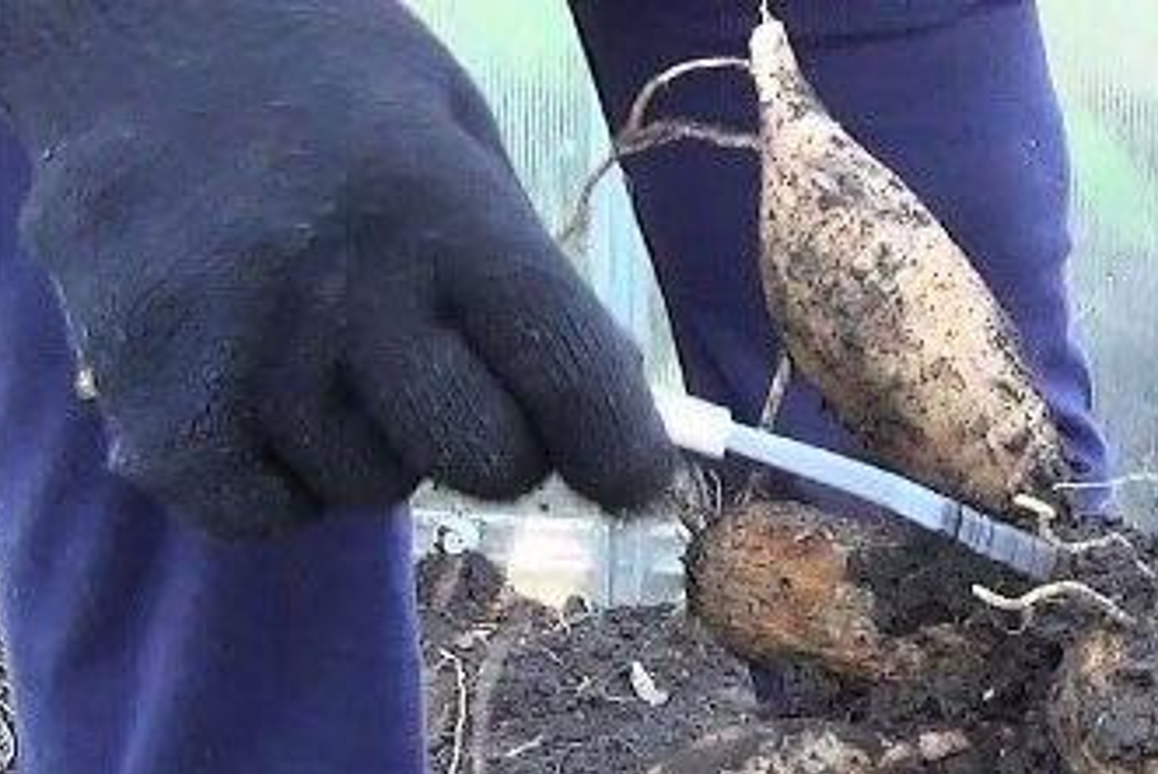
Q: Estimate how far from the lens the knife at 858,481 is. In millimetres, please. Roughly is fine. Tell me briefly.
A: Maybe 1080 mm.
